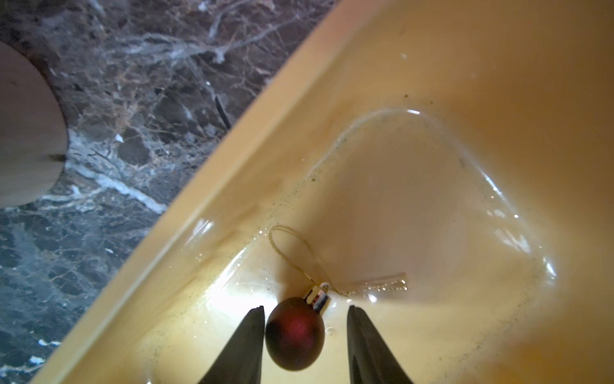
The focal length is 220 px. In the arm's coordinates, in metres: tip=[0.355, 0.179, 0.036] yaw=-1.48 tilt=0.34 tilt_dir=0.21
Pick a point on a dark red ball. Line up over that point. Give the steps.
Dark red ball: pixel (295, 324)
Spot straight below the gripper: (305, 319)
Gap right in the picture ~ -0.005 m
Gap up in the picture ~ -0.002 m
Picture right, in the arm's axes = (cos(yaw), sin(yaw)) = (cos(-1.48), sin(-1.48)) = (0.091, -0.996)
Picture up, in the arm's axes = (-sin(yaw), cos(yaw)) = (0.996, 0.091)
Move = gap right * picture right + gap up * picture up = -0.005 * (0.091, -0.996) + (-0.002) * (0.996, 0.091) = (-0.002, 0.005) m
Target = tip + move = (0.355, 0.179) + (-0.002, 0.005) = (0.353, 0.184) m
Distance to move = sqrt((-0.002)**2 + 0.005**2) = 0.005 m
Lined up before moving (within 0.02 m)? 0.005 < 0.02, so yes
